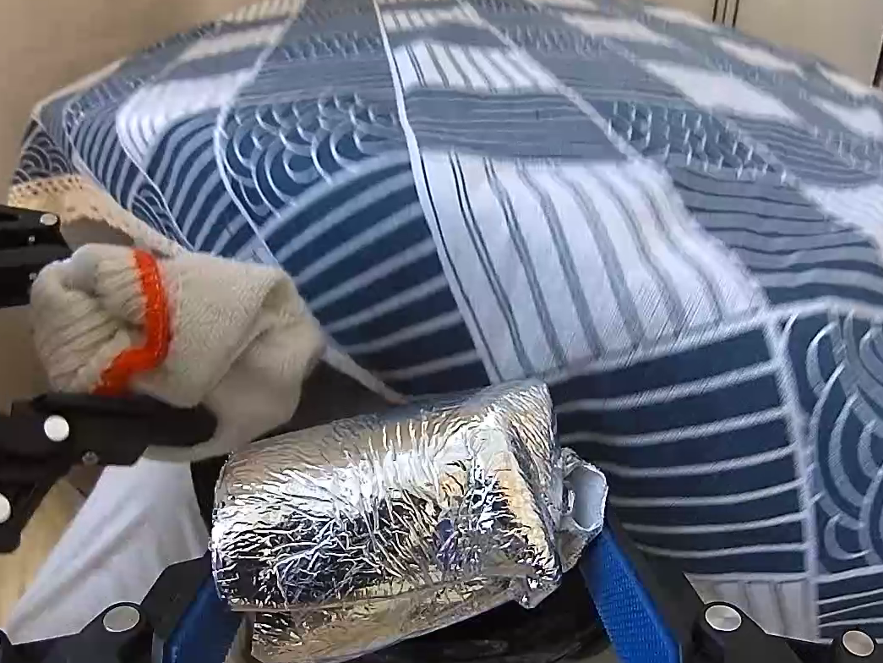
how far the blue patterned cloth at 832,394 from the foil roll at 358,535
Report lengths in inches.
4.3
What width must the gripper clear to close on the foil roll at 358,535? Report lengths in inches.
1.8
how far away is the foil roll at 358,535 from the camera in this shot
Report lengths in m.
0.093
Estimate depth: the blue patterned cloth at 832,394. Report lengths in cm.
9.1
